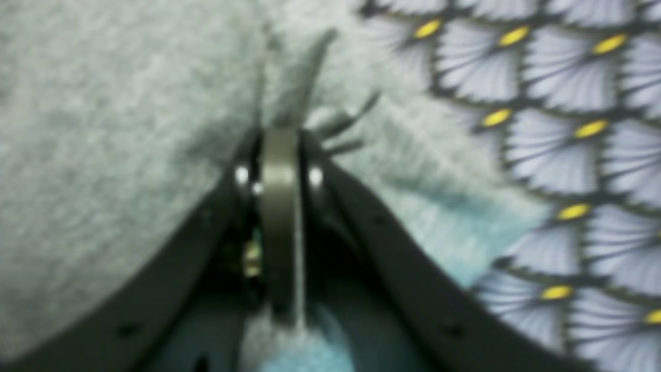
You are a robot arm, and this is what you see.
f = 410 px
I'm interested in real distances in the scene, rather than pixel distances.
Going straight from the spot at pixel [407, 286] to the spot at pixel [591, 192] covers 3.9 inches.
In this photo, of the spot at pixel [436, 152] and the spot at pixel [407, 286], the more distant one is the spot at pixel [436, 152].
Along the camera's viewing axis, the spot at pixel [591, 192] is 5.4 inches out.
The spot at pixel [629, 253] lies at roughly 5.3 inches from the camera.
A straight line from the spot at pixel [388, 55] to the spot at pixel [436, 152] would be 1.5 inches long.
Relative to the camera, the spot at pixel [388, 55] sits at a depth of 5.8 inches.
